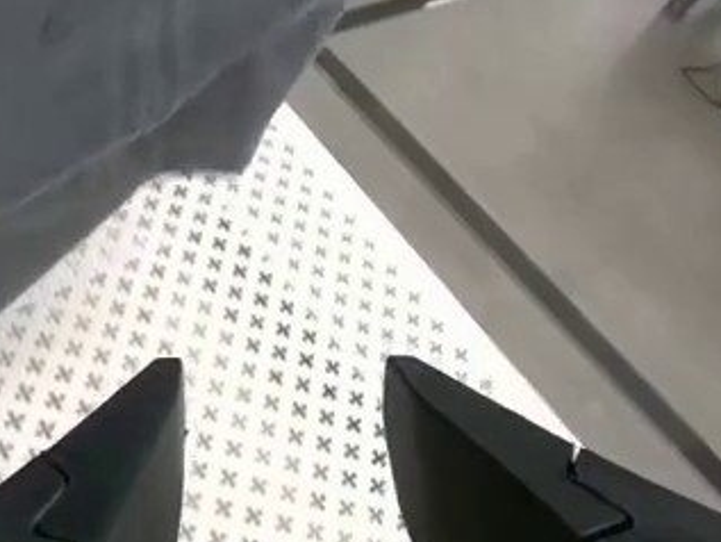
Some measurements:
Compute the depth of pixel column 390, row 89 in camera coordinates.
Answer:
Approximately 2092 millimeters
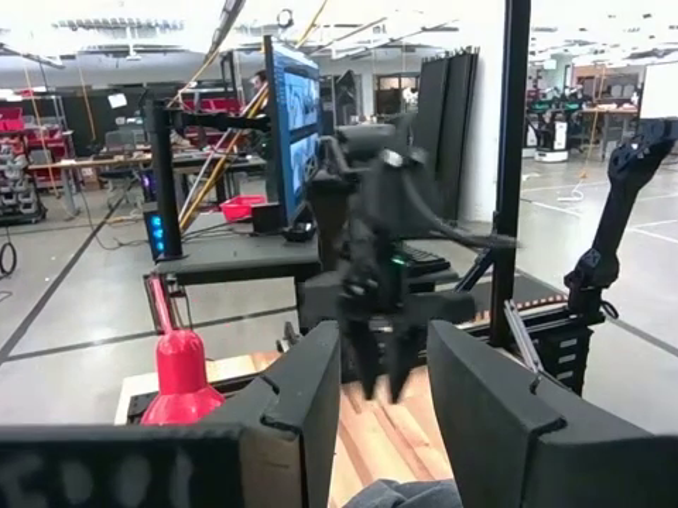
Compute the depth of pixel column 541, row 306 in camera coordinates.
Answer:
Approximately 1076 millimeters
